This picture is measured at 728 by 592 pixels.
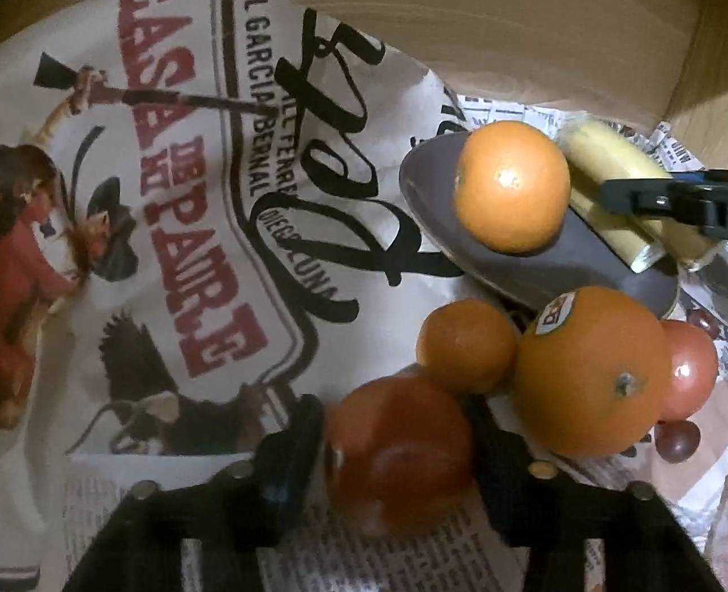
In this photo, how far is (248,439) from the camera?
115 millimetres

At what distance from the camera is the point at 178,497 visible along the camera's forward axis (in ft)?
0.21

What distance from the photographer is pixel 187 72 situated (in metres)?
0.13

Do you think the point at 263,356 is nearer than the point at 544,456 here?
No

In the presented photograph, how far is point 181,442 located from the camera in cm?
10.8

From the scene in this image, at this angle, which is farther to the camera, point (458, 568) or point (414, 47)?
point (414, 47)

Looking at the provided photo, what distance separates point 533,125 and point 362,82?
20.9cm

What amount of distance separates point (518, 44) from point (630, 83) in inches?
6.93

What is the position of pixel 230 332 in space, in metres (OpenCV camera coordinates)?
(-0.059, 0.015, 0.146)

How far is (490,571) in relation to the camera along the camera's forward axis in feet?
0.27

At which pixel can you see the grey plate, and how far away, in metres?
(580, 272), 0.169 metres

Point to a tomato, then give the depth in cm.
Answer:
(401,454), 8.3 cm

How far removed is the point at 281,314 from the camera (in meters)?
0.15

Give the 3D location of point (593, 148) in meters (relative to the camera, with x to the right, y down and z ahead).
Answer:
(0.119, -0.081, 0.143)

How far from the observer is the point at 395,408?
0.301 feet

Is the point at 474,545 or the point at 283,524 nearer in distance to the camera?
the point at 283,524

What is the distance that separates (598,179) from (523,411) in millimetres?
133

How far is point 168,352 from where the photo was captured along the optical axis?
13.6 centimetres

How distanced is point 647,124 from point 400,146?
0.38m
